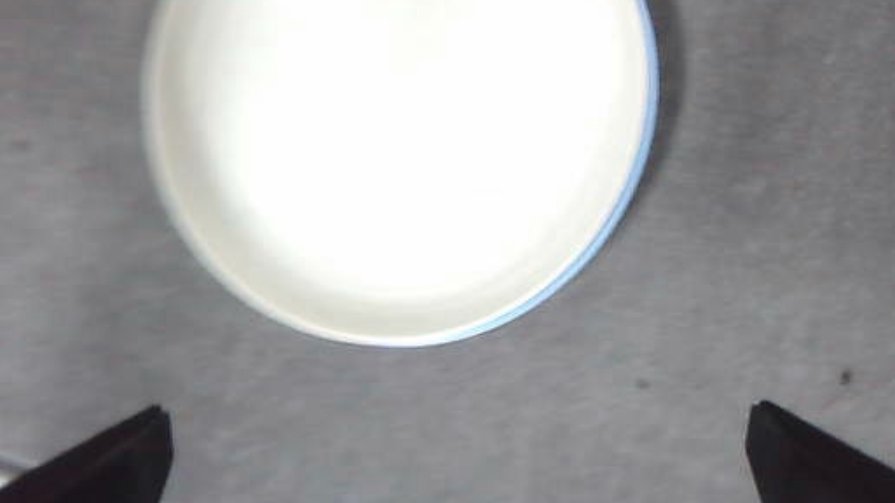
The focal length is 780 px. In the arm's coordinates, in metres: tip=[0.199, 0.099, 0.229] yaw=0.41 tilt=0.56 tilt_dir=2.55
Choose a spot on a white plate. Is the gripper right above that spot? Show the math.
White plate: at (400, 75)
Spot straight below the gripper: (621, 361)
Offset right in the picture ≈ -0.092 m
Offset up in the picture ≈ 0.122 m
Picture right, in the arm's axes = (cos(yaw), sin(yaw)) = (cos(0.41), sin(0.41)) = (0.917, 0.399)
Picture up, in the arm's axes = (-sin(yaw), cos(yaw)) = (-0.399, 0.917)
Move = offset right × picture right + offset up × picture up = -0.092 × (0.917, 0.399) + 0.122 × (-0.399, 0.917) = (-0.133, 0.075) m
New position = tip + move = (0.199, 0.099) + (-0.133, 0.075) = (0.066, 0.174) m
Length of the move = √((-0.133)² + 0.075²) = 0.153 m
Lined up (within 0.02 m)? 0.153 ≥ 0.02, so no
